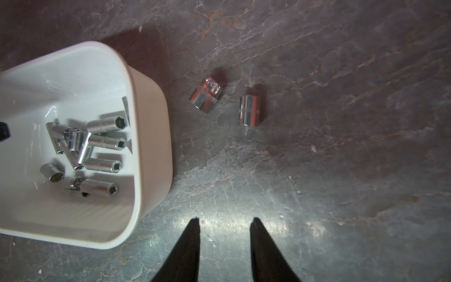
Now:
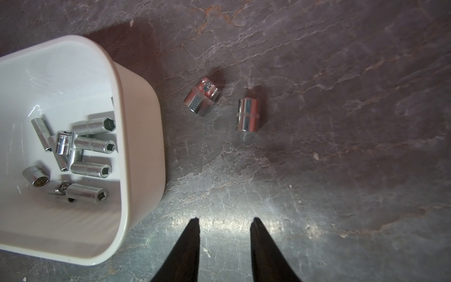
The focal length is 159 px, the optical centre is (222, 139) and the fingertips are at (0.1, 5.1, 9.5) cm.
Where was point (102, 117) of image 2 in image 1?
[114, 116]
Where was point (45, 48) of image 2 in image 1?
[65, 54]
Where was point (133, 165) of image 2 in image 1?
[145, 158]
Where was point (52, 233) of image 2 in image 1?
[69, 223]
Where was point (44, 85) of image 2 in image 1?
[60, 88]
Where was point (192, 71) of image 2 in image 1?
[197, 71]
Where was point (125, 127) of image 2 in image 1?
[138, 124]
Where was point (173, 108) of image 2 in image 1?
[180, 107]
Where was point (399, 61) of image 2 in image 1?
[389, 58]
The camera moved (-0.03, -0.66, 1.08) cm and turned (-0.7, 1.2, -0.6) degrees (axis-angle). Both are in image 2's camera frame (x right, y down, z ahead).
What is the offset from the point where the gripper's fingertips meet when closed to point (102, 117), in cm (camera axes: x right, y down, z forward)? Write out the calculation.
Same point in image 1: (114, 116)
Lens distortion: small
Without the rotation = (114, 116) rotated by (0.7, -1.2, 0.6) degrees = (109, 112)
Shift in x = 109 - 102 = 7 px, too small to triangulate
Depth by eye ~ 18.2 cm
Right of the camera ~ -13.8 cm
Down from the camera ~ -2.3 cm
From the fingertips = (right, down, depth) - fingertips = (-13.8, -2.3, 18.2) - (0.1, 5.1, 9.5) = (-13.9, -7.4, 8.7) cm
Between the fingers? no
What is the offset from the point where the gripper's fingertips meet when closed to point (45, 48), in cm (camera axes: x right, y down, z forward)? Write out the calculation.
Same point in image 1: (65, 54)
Lens distortion: small
Without the rotation = (65, 54) rotated by (0.7, -1.2, 0.6) degrees = (58, 48)
Shift in x = 58 - 45 = 13 px
Pixels from centre = 58 - 222 = -164 px
Depth = (focal length * move right - pixels from centre * move ahead) / shift = (159 * (-0.03) - (-164) * 1.08) / 13 = (-4.77 - (-177.12)) / 13 = 172.35 / 13 = 13.3 cm
Right of the camera ~ -14.9 cm
Down from the camera ~ -7.1 cm
From the fingertips = (right, down, depth) - fingertips = (-14.9, -7.1, 13.3) - (0.1, 5.1, 9.5) = (-15.0, -12.2, 3.8) cm
Between the fingers? no
